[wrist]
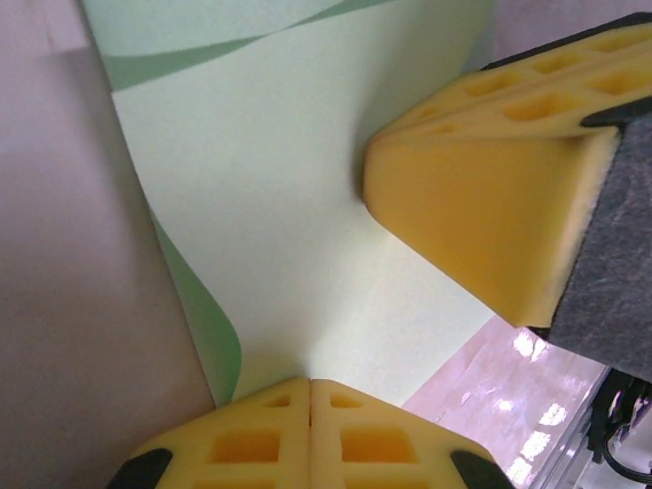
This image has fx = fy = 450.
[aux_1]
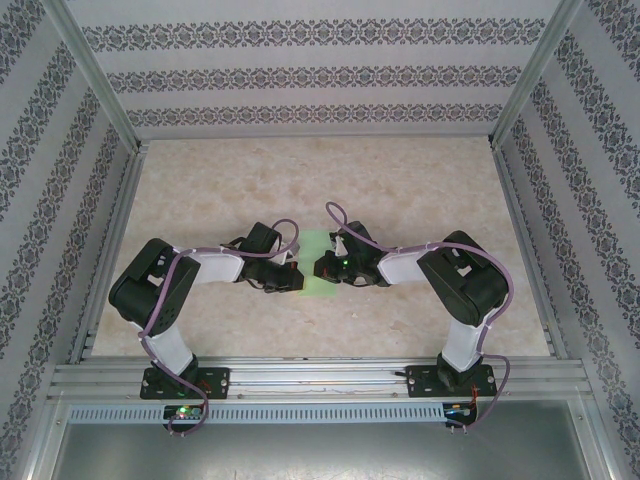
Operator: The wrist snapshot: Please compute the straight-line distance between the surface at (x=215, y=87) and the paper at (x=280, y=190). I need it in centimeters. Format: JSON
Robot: {"result_cm": 2.0}
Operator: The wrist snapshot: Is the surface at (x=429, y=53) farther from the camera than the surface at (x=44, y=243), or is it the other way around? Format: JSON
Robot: {"result": "surface at (x=429, y=53)"}
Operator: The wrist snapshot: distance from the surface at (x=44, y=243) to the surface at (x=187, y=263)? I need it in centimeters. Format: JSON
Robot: {"result_cm": 2.0}
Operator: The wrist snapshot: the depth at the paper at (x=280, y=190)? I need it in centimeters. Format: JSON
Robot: {"result_cm": 7.7}
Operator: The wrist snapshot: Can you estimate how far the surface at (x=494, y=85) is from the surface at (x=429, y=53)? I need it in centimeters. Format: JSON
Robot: {"result_cm": 1.5}
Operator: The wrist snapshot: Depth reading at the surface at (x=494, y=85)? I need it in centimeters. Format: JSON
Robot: {"result_cm": 9.2}
